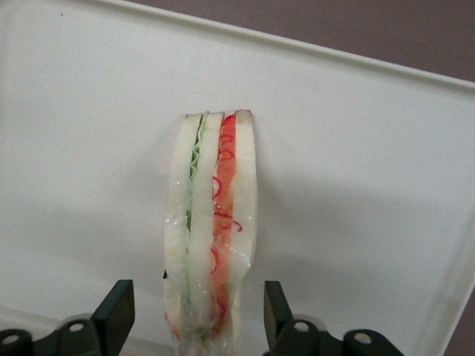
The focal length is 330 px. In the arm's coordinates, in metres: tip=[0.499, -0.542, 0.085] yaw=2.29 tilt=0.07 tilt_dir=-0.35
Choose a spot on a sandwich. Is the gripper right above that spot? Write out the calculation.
Sandwich: at (210, 235)
Going straight down, the gripper lands at: (200, 292)
Error right in the image ≈ 0.005 m
Error up in the image ≈ 0.027 m
Image right, in the arm's axes = (cos(yaw), sin(yaw)) = (cos(2.29), sin(2.29)) = (-0.659, 0.752)
Image up, in the arm's axes = (-sin(yaw), cos(yaw)) = (-0.752, -0.659)
Move = error right × image right + error up × image up = 0.005 × (-0.659, 0.752) + 0.027 × (-0.752, -0.659) = (-0.024, -0.014) m
New position = tip + move = (0.499, -0.542) + (-0.024, -0.014) = (0.475, -0.556) m
Distance to move = √((-0.024)² + (-0.014)²) = 0.028 m
Lined up (within 0.02 m)? 0.028 ≥ 0.02, so no
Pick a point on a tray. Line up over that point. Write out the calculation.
Tray: at (55, 109)
Going straight down, the gripper lands at: (200, 292)
Error right in the image ≈ -0.111 m
Error up in the image ≈ 0.095 m
Image right, in the arm's axes = (cos(yaw), sin(yaw)) = (cos(2.29), sin(2.29)) = (-0.659, 0.752)
Image up, in the arm's axes = (-sin(yaw), cos(yaw)) = (-0.752, -0.659)
Move = error right × image right + error up × image up = -0.111 × (-0.659, 0.752) + 0.095 × (-0.752, -0.659) = (0.002, -0.146) m
New position = tip + move = (0.499, -0.542) + (0.002, -0.146) = (0.501, -0.688) m
Distance to move = √(0.002² + (-0.146)²) = 0.146 m
Lined up already (within 0.02 m)? 0.146 ≥ 0.02, so no
